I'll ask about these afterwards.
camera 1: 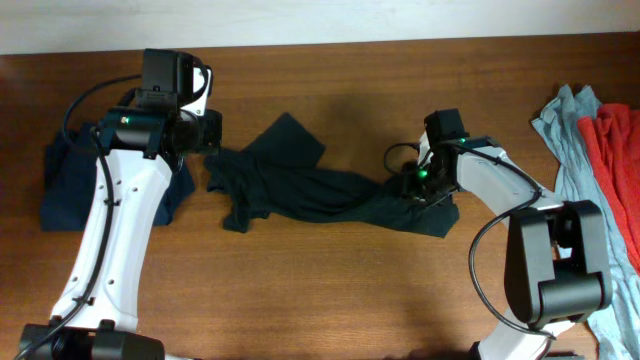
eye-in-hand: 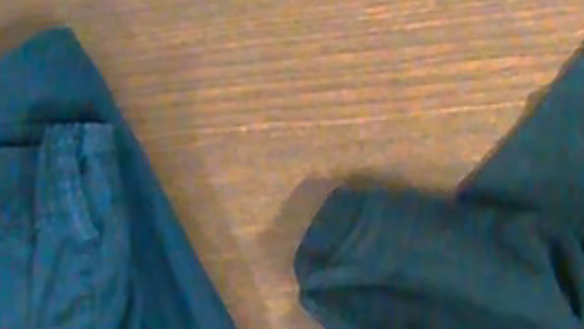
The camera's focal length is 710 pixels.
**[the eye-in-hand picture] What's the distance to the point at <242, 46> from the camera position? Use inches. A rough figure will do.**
14 inches

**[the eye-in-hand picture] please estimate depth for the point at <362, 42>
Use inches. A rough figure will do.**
14 inches

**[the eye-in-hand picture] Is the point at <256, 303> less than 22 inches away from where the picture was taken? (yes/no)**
yes

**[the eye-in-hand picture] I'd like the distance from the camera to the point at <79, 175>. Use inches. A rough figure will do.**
12 inches

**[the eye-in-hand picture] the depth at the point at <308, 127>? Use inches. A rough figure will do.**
13 inches

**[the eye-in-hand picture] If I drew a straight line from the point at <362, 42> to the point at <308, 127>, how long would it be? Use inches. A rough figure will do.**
2 inches

